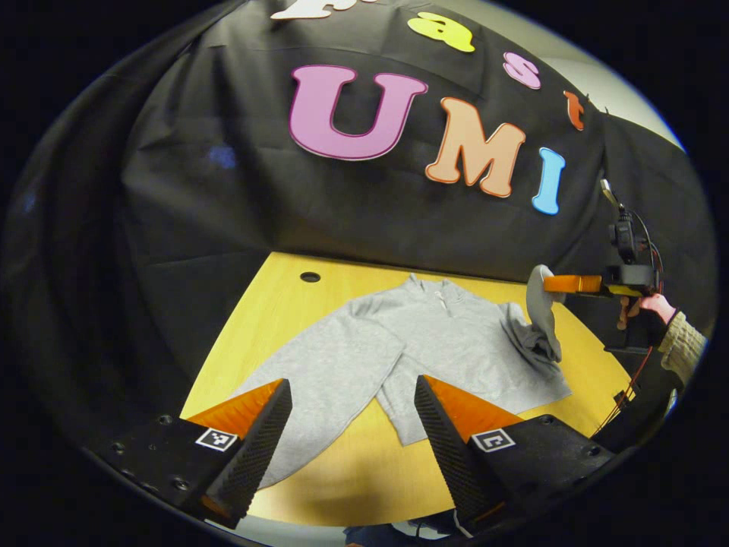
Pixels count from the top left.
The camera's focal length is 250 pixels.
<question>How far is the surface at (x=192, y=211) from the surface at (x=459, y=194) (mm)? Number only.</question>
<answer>741</answer>
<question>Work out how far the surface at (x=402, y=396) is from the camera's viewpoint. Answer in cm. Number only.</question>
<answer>32.9</answer>
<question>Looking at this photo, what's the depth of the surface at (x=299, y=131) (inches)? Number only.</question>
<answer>19.1</answer>
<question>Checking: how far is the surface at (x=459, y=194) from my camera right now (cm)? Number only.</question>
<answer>63.5</answer>
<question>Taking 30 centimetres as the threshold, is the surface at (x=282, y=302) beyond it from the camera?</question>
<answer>Yep.</answer>
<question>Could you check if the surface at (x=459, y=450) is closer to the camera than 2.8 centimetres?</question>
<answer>Nope.</answer>
